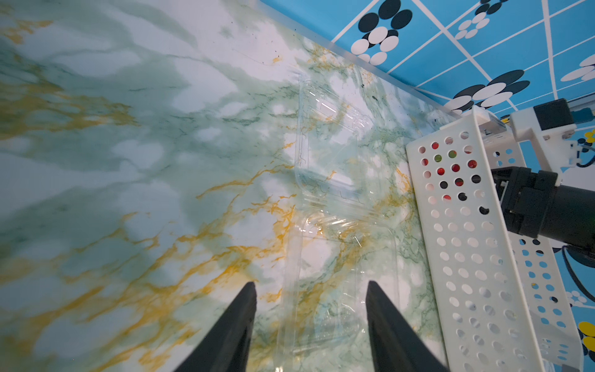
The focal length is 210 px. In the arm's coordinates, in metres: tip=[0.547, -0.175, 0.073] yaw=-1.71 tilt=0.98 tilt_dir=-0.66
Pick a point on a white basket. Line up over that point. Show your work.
White basket: pixel (488, 332)
Where the gripper would land: (259, 280)
Offset right in the image ≈ 0.219 m
Offset up in the image ≈ -0.054 m
Image right, in the arm's axes = (cos(yaw), sin(yaw)) = (cos(-1.71), sin(-1.71)) = (-0.139, -0.990)
Image up, in the arm's axes = (-sin(yaw), cos(yaw)) = (0.990, -0.139)
Move = offset right · image right + offset up · image up = 0.219 · (-0.139, -0.990) + (-0.054) · (0.990, -0.139) = (-0.084, -0.209) m
Target = tip + move = (0.547, -0.175) + (-0.084, -0.209) = (0.463, -0.384) m
Length of the move = √((-0.084)² + (-0.209)²) = 0.225 m
Lined up before the move (within 0.02 m)? 0.225 ≥ 0.02, so no
